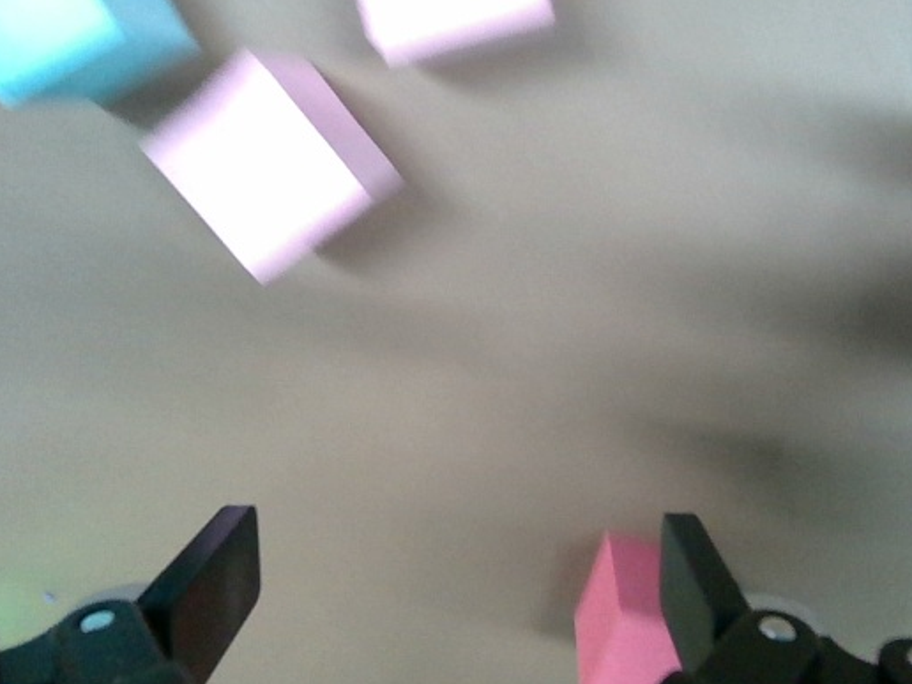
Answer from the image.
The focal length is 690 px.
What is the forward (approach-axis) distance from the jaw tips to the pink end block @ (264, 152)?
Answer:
approximately 100 mm
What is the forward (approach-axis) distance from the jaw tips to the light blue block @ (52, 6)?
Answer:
approximately 98 mm
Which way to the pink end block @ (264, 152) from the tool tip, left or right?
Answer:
left
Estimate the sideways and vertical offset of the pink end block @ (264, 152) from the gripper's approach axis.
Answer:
79 mm left and 104 mm up
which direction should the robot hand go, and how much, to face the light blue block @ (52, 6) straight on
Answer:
155 mm left and 157 mm up
